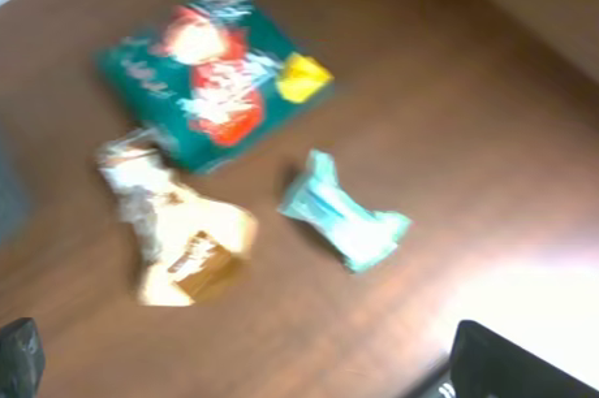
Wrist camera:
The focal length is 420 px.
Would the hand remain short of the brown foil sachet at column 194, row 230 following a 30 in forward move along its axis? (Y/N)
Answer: N
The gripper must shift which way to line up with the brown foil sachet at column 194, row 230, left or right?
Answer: left
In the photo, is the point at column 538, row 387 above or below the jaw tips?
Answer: below
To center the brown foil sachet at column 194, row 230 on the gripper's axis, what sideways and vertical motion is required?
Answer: left: 2.3 in, down: 6.4 in
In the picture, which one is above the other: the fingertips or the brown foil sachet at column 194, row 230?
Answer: the brown foil sachet at column 194, row 230
